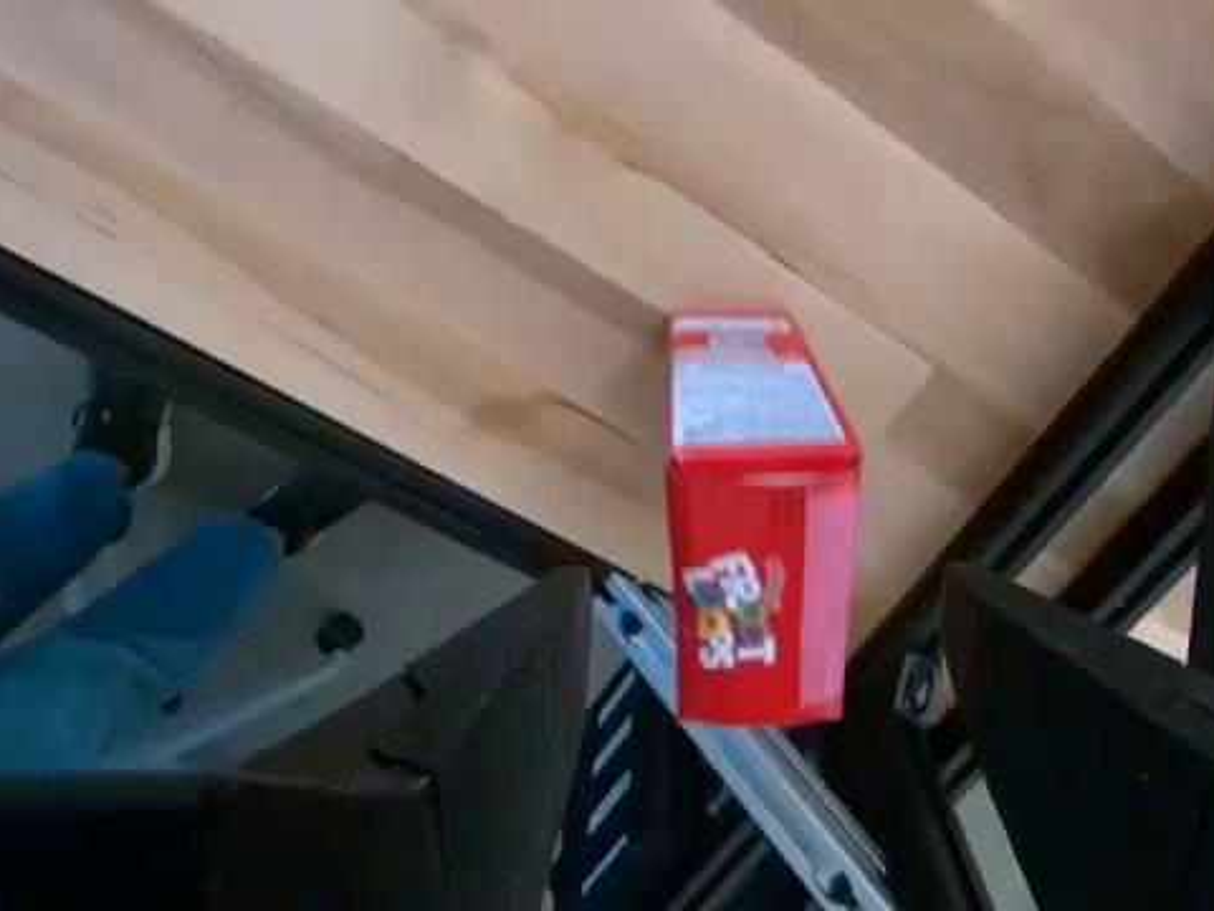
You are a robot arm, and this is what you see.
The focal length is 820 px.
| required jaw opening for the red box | 4.2 centimeters |
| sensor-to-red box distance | 17.5 centimeters |
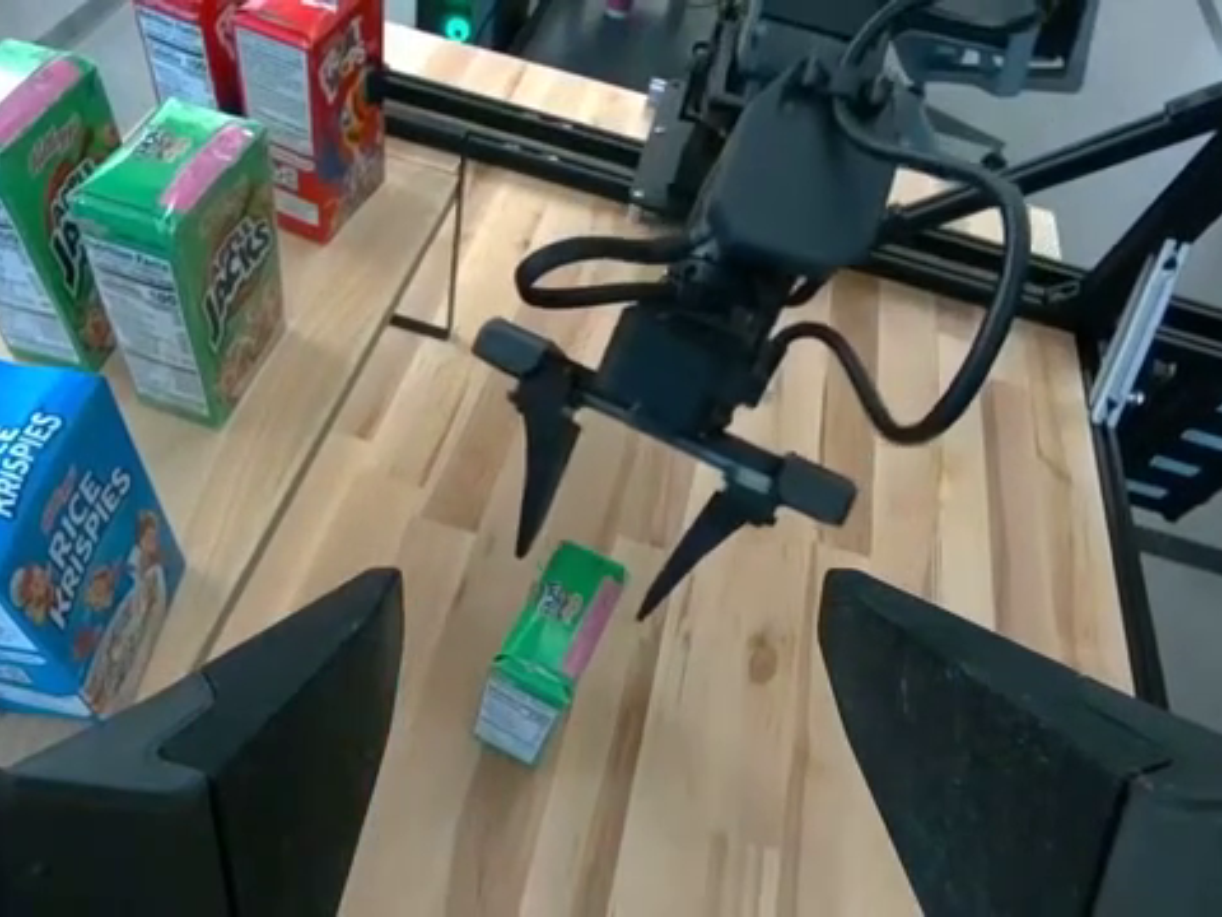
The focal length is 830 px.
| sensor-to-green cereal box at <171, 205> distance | 29.5 centimeters |
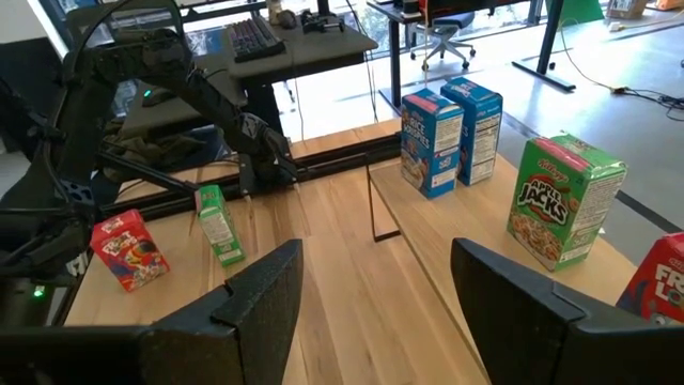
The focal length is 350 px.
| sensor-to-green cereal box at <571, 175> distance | 29.6 centimeters |
